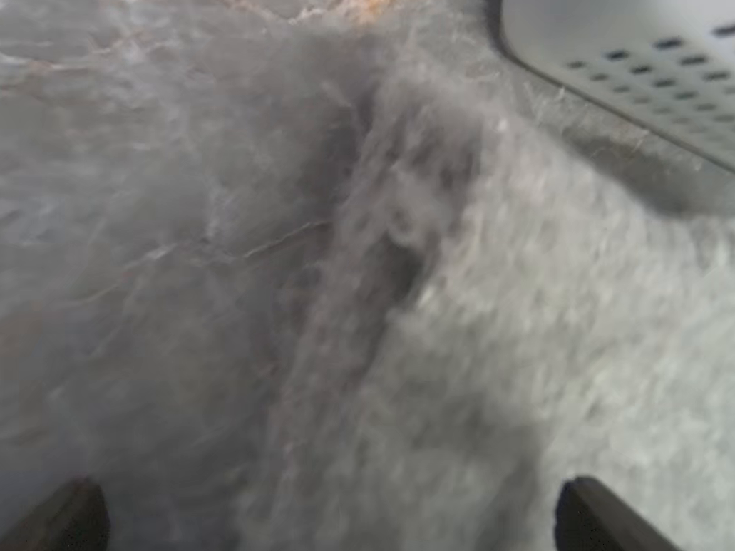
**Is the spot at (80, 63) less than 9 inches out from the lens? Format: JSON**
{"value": true}

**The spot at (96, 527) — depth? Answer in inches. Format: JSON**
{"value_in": 3.8}

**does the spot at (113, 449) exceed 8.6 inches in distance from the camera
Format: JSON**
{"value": false}

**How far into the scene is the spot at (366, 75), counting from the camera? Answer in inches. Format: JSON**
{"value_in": 5.3}

